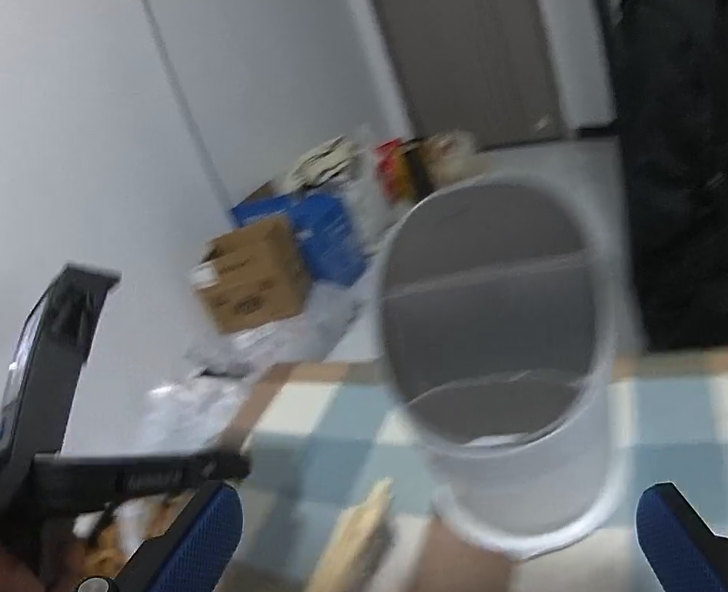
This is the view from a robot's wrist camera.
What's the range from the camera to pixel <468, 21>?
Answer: 208.4cm
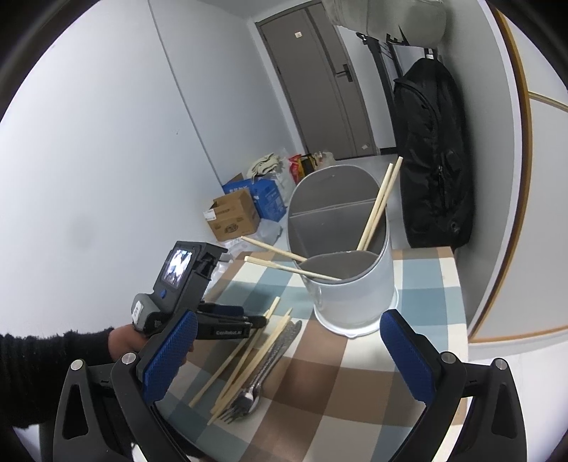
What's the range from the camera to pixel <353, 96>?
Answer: 184.3cm
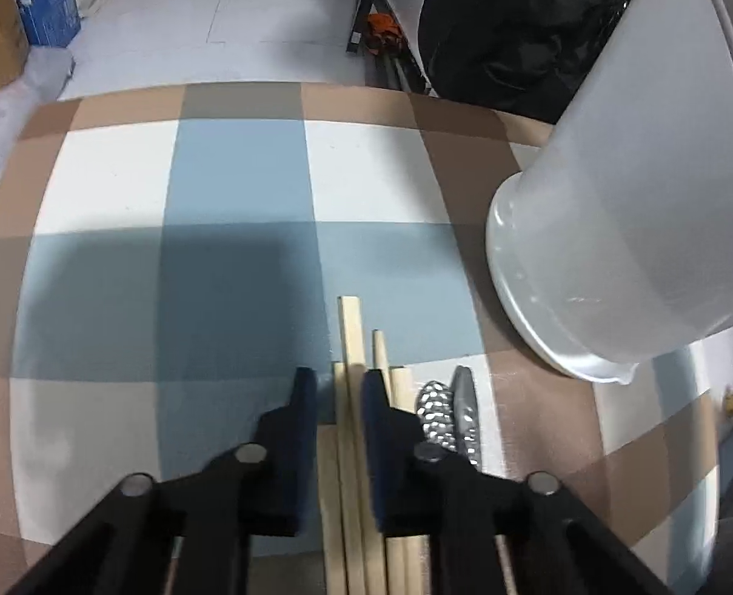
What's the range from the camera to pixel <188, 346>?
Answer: 11.8cm
